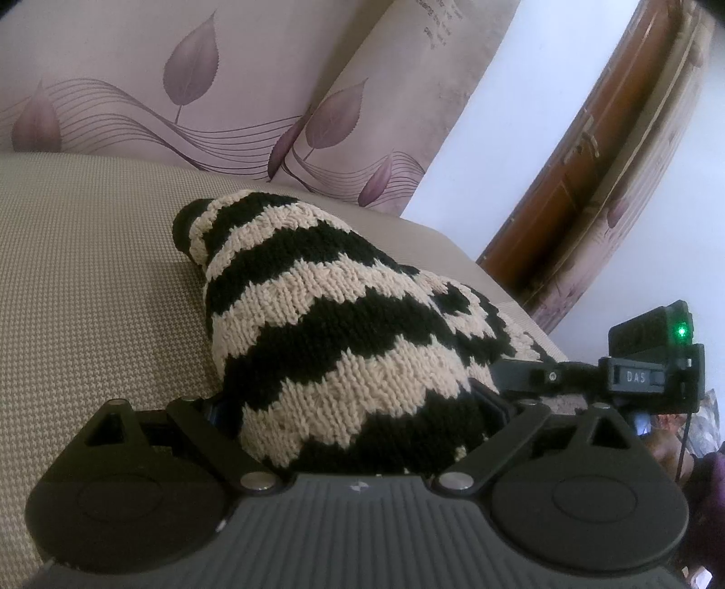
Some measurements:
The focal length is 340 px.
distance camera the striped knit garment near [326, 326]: approx. 9.8 centimeters
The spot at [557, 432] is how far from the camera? approx. 8.1 centimeters
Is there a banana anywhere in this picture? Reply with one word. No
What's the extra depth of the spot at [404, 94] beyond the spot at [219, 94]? approx. 8.5 centimeters
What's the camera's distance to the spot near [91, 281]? approx. 13.1 centimeters
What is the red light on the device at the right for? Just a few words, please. The light is green; purpose unclear.
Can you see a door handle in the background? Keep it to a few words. Yes, on the brown door.
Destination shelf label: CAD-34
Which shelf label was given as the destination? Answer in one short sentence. The destination shelf label is CAD-34.
